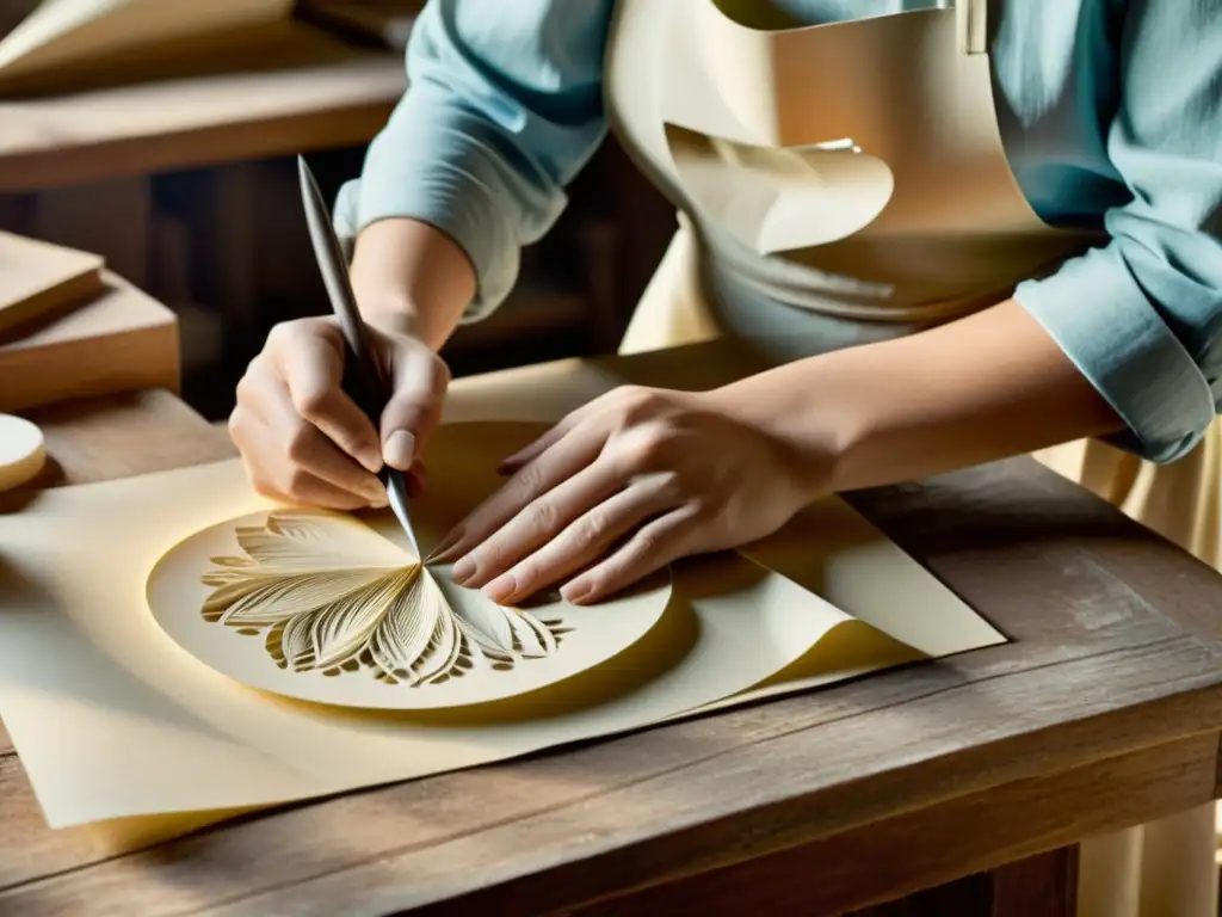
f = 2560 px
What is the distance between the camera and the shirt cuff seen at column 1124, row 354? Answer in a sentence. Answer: Measured from the camera, the shirt cuff seen at column 1124, row 354 is 1.26 meters away.
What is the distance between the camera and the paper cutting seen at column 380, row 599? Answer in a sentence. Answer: Measured from the camera, the paper cutting seen at column 380, row 599 is 1.17 meters away.
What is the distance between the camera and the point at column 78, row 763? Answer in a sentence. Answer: Measured from the camera, the point at column 78, row 763 is 1.06 meters away.
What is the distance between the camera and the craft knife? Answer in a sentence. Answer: Measured from the camera, the craft knife is 1.25 meters away.
